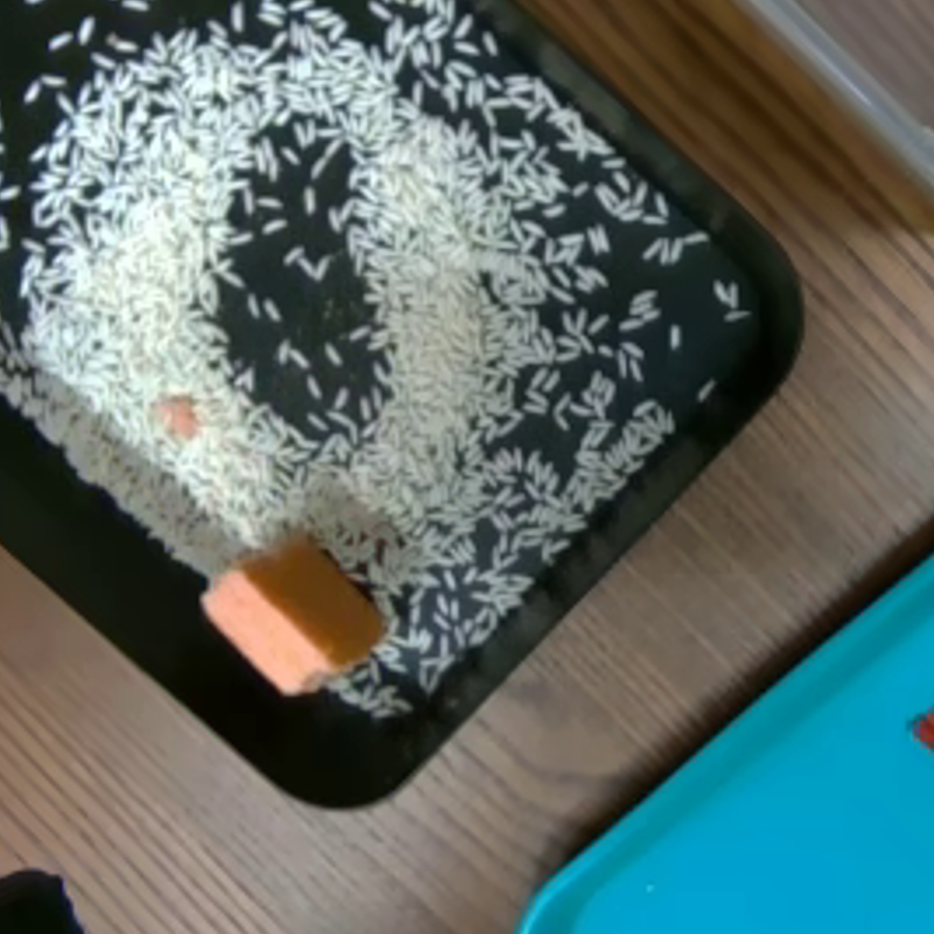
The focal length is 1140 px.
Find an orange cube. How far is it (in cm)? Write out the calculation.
Location: (288, 606)
Edge pixels: (243, 563), (347, 667)
Span in pixels = sqrt((347 - 243)^2 + (667 - 563)^2) = 147 px
Physical span: about 3.7 cm
Depth = focal length * physical span / span in pixels = 1140 * 3.7 / 147 = 28.7 cm
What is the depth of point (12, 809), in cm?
35.6
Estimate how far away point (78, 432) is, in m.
0.321
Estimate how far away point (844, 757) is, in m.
0.314
